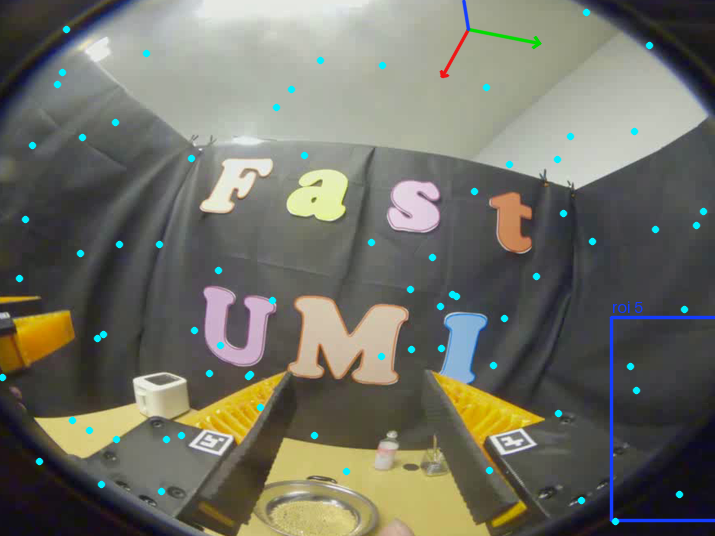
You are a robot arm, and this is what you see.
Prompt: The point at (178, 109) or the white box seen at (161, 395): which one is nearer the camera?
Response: the white box seen at (161, 395)

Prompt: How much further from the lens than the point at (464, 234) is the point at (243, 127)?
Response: 112 cm

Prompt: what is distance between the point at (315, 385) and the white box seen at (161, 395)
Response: 54 cm

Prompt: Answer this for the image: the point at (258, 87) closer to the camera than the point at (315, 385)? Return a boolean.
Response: false

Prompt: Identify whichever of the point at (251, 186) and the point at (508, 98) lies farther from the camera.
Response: the point at (508, 98)

